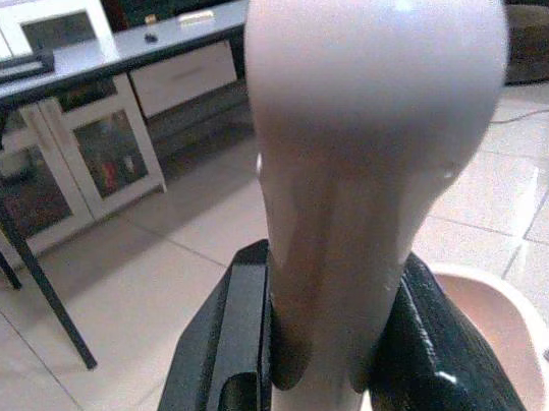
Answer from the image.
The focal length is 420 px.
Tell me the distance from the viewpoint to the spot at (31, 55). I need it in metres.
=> 0.98
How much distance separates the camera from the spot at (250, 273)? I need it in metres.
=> 0.08
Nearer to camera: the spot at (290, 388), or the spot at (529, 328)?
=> spot at (290, 388)
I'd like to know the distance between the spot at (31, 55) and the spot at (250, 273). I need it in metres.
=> 1.13
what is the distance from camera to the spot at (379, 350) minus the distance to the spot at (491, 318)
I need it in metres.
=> -0.40
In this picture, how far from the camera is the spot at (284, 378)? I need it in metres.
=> 0.07
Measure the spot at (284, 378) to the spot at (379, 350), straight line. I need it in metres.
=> 0.02
